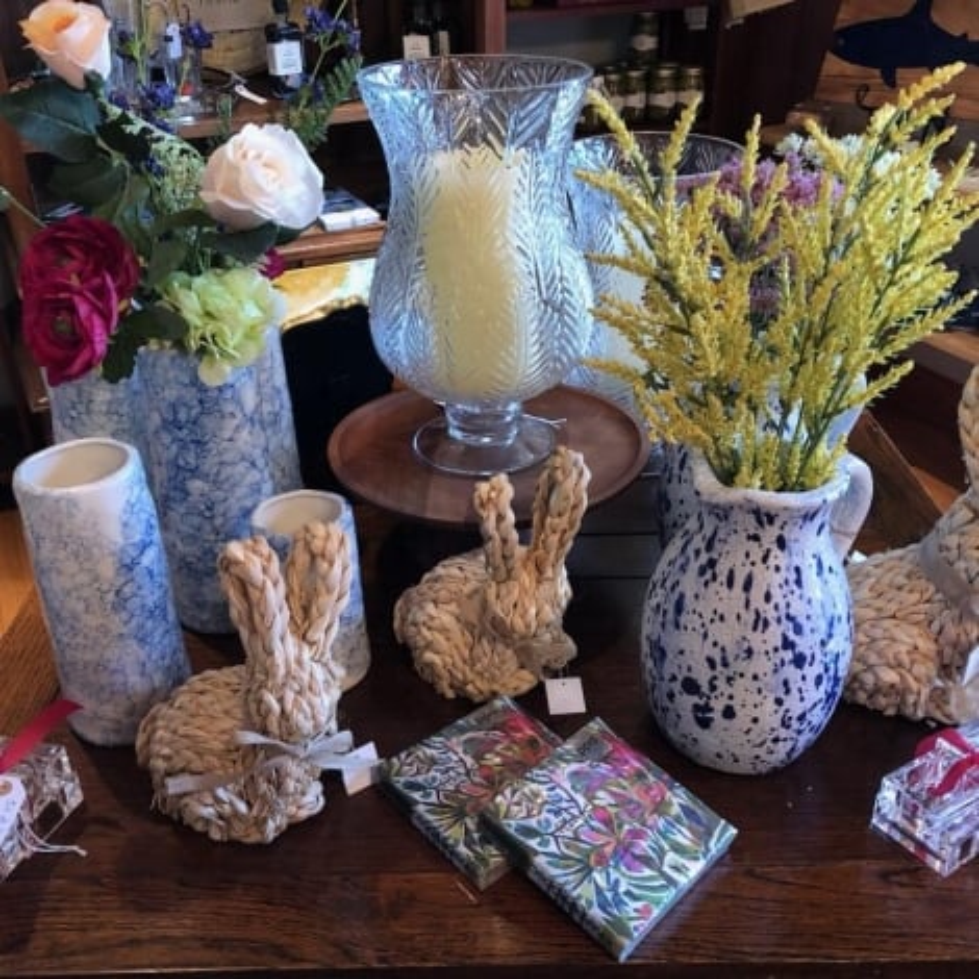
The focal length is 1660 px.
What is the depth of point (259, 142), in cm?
118.8
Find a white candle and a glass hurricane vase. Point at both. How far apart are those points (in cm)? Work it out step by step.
White candle: at (478, 273), depth ≈ 135.2 cm
Glass hurricane vase: at (480, 246), depth ≈ 134.8 cm
Gap across the image ≈ 2.2 cm
Depth gap = 135.2 - 134.8 = 0.4 cm
Total distance = sqrt(gap across the image^2 + depth gap^2) = sqrt(2.2^2 + 0.4^2) = 2.2 cm
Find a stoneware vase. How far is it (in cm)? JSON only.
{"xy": [755, 621], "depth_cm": 114.2}
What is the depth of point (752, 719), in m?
1.17
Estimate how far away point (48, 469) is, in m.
1.21
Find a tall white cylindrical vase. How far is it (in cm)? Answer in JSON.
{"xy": [101, 584], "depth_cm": 118.5}
